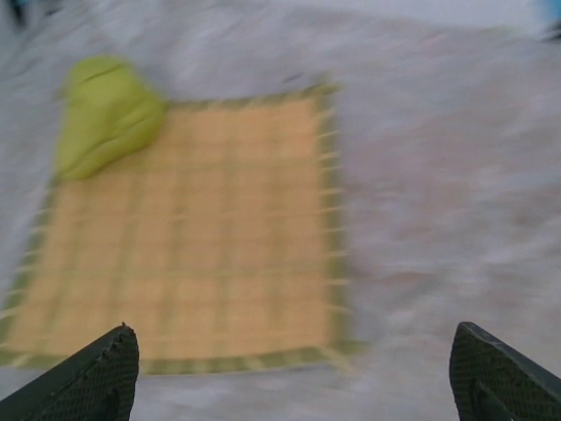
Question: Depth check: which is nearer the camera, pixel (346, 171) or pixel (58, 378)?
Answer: Pixel (58, 378).

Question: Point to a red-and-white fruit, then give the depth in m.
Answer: No red-and-white fruit in this image.

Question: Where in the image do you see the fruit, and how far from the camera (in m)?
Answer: (106, 114), 0.26m

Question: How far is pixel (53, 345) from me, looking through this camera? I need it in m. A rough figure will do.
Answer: 0.24m.

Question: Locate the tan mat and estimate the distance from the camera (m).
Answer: (184, 237), 0.28m

